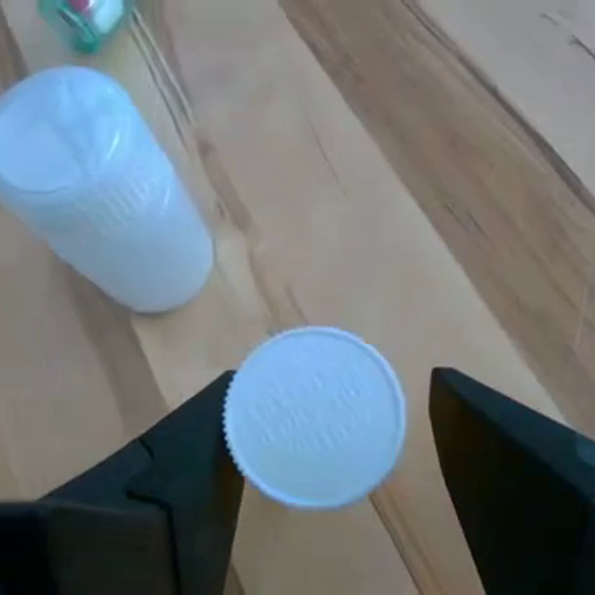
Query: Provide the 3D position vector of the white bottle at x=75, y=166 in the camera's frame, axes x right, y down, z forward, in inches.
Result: (-1.5, -0.9, 3.7)
